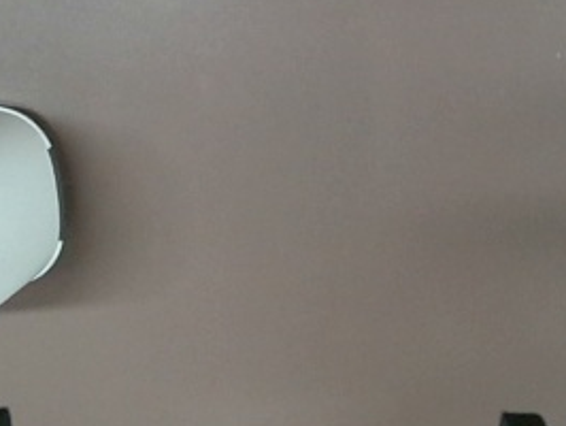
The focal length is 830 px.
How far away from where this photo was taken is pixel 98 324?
64.7cm

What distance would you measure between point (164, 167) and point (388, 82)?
0.18 m

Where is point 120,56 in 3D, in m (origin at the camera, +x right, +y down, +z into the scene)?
(-0.118, -0.115, 0.598)

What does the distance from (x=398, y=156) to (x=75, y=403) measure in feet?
1.04

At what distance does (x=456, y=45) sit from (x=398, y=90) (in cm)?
5.2

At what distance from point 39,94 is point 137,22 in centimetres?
9.2

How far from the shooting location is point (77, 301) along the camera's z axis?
645 millimetres

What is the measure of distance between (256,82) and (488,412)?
307 millimetres

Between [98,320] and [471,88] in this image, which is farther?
[98,320]

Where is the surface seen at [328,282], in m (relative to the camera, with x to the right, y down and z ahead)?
(0.035, 0.051, 0.626)

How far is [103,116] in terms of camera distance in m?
0.61

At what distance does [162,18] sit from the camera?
1.932 ft

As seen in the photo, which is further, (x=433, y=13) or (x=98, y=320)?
(x=98, y=320)

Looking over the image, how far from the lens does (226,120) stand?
603 millimetres

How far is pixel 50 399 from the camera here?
2.182ft

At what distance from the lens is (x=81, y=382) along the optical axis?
660mm

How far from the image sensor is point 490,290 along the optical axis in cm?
61.7

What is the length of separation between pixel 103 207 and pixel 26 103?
0.10m

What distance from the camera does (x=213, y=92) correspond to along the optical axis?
23.58 inches

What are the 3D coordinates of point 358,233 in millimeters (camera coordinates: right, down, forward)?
(56, 14, 615)
